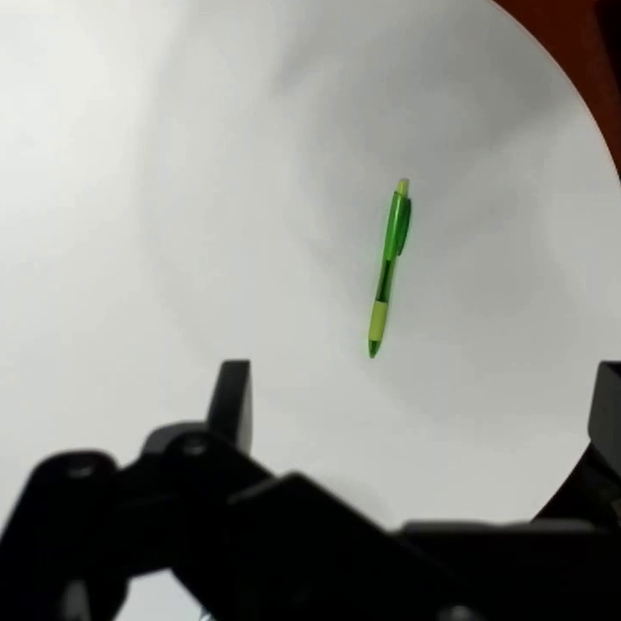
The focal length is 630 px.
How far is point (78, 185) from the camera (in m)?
0.418
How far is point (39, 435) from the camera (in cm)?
49.1
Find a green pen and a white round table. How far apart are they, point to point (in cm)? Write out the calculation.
Green pen: at (388, 267), depth: about 45.6 cm
White round table: at (28, 259), depth: about 43.4 cm
Difference across the image: about 25.0 cm
Depth difference = 45.6 - 43.4 = 2.2 cm
Total distance = sqrt(difference across the image^2 + depth difference^2) = sqrt(25.0^2 + 2.2^2) = 25.1 cm
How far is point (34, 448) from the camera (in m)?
0.495
